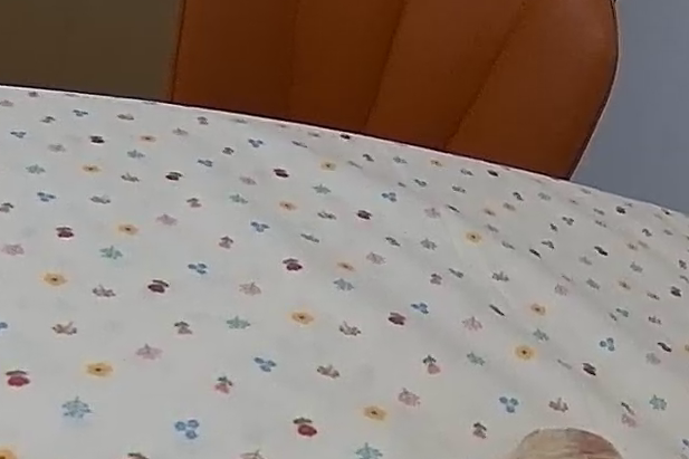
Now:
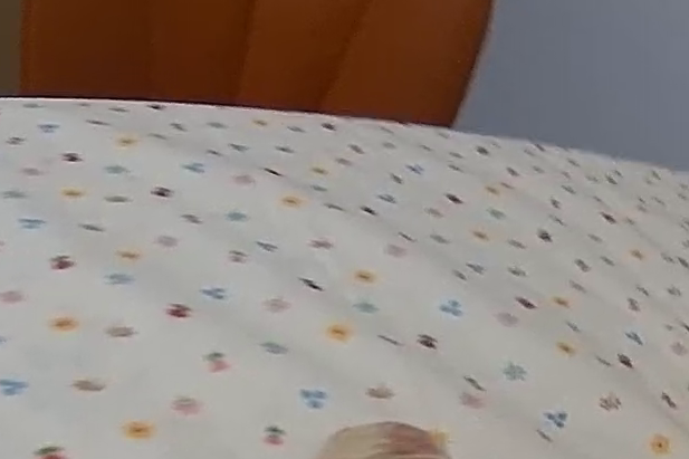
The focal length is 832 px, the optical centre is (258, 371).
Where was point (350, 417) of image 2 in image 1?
[537, 423]
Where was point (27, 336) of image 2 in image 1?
[269, 324]
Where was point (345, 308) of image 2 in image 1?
[524, 334]
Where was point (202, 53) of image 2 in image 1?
[339, 85]
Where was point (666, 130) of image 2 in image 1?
out of view
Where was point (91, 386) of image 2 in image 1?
[329, 373]
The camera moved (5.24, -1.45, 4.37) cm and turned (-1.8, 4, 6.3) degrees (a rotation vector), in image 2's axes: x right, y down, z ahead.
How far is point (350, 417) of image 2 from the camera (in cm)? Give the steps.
Same point in image 1: (537, 423)
Lens distortion: too large to triangulate
Depth ≈ 24.9 cm
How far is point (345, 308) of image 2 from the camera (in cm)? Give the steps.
Same point in image 1: (524, 334)
Lens distortion: too large to triangulate
Depth ≈ 29.1 cm
